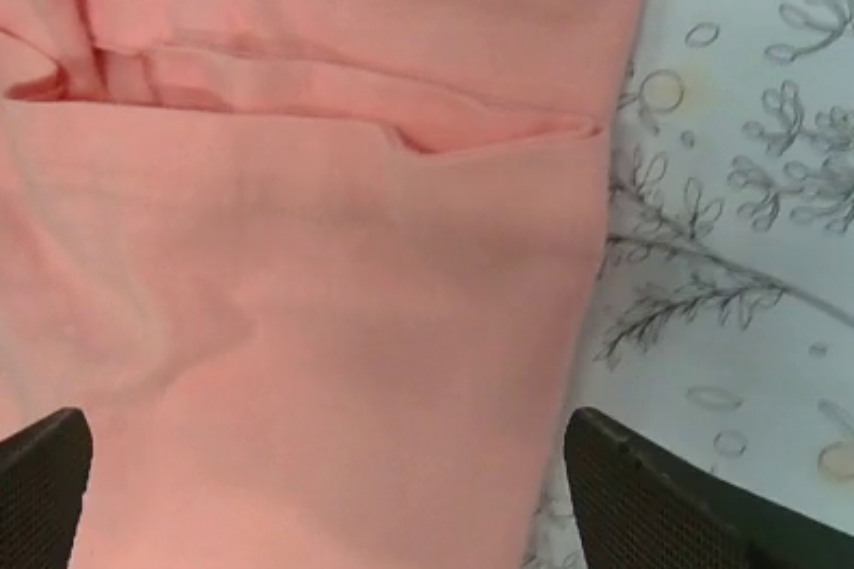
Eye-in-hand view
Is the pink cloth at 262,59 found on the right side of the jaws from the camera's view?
No.
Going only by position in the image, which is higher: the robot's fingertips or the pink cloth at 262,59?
In the image, the pink cloth at 262,59 appears higher than the robot's fingertips.
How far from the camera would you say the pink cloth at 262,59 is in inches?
About 8.5 inches from the camera.
